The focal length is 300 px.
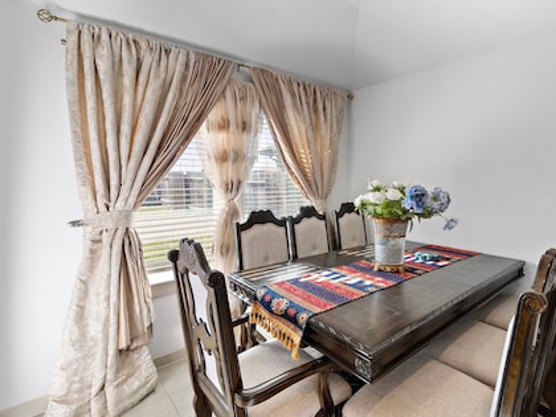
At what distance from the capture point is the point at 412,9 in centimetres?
214

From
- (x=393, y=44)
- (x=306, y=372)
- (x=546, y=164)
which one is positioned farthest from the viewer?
(x=393, y=44)

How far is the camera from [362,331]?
45.9 inches

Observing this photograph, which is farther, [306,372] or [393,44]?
[393,44]

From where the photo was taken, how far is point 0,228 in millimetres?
1980

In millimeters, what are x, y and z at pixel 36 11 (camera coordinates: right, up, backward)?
(-1429, 1206, -1934)

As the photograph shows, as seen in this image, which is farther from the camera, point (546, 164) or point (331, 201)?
point (331, 201)

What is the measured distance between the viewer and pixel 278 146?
2956 mm

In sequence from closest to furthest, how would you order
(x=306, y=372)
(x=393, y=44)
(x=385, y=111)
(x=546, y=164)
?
(x=306, y=372) < (x=546, y=164) < (x=393, y=44) < (x=385, y=111)

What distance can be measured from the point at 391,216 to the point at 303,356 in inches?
34.4

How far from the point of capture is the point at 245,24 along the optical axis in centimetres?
229

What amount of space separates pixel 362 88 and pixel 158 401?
335 cm

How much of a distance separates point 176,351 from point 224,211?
113cm

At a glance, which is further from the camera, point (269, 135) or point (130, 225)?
point (269, 135)

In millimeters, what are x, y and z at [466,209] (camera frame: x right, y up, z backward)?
(1655, -7, -2416)

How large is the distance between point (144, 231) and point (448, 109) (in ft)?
9.07

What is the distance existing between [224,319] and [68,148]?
66.5 inches

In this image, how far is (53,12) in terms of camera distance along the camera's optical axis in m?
1.96

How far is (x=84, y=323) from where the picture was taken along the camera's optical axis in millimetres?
2089

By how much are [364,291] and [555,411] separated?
115 centimetres

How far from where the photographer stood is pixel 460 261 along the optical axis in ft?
6.61

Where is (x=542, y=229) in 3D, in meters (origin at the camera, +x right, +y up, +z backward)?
(1.95, -0.16, -1.98)

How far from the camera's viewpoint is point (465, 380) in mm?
1240
